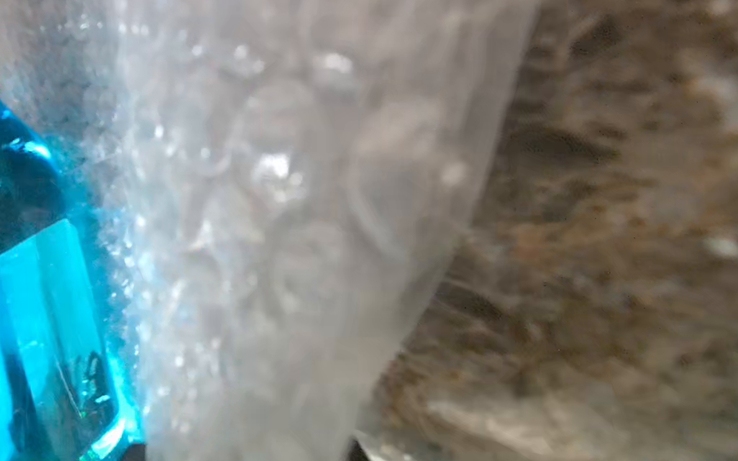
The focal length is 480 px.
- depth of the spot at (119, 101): 4 in
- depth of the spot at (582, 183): 3 in
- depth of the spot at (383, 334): 4 in
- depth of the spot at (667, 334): 3 in
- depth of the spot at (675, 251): 3 in
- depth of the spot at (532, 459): 4 in
